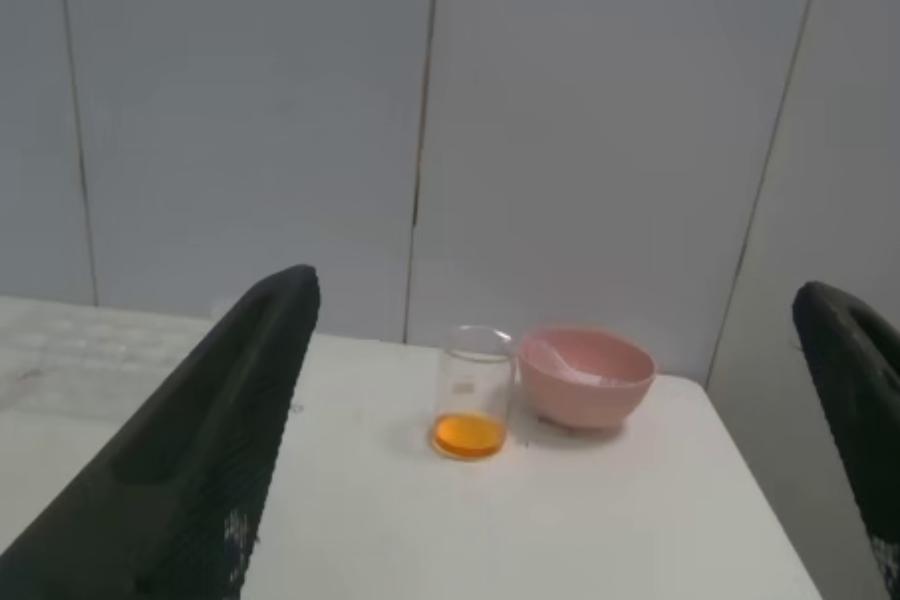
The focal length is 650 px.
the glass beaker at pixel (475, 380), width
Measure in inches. 2.7
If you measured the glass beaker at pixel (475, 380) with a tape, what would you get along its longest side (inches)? 5.4
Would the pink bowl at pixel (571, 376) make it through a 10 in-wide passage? yes
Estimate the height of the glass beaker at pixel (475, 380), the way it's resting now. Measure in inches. 3.5
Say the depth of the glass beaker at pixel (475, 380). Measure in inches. 24.3
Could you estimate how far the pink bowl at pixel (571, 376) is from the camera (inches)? 29.4
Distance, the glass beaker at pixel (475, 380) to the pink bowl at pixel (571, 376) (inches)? 6.5
